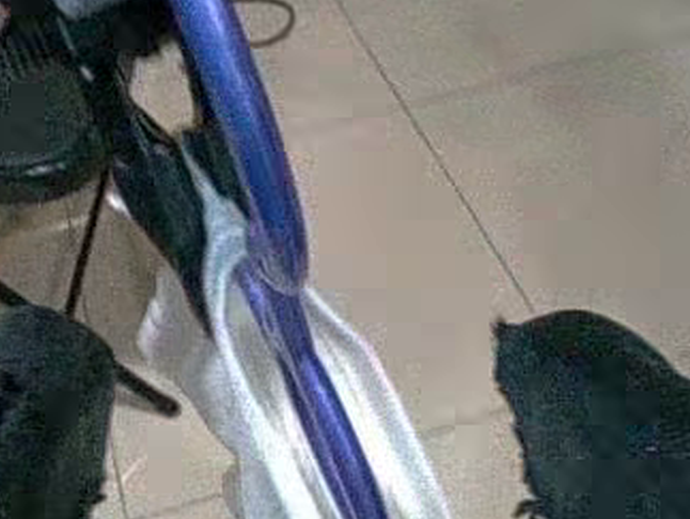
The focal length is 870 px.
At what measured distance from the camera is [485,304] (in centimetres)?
108.5

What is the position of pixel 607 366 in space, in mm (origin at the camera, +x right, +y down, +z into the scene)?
(25, 11, 87)

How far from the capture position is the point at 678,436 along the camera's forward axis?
0.244ft

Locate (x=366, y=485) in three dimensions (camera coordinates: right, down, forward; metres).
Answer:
(0.003, 0.040, 0.150)

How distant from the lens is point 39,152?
0.78m

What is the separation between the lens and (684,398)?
8.0 cm

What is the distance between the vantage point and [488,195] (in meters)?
1.20

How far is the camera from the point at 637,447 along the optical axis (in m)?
0.08

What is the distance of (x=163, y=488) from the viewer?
0.96 m

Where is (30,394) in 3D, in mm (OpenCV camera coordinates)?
(-29, 13, 77)

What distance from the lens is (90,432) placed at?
0.09 meters

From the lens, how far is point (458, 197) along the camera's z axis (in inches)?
47.25

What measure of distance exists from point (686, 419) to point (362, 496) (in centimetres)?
8.4
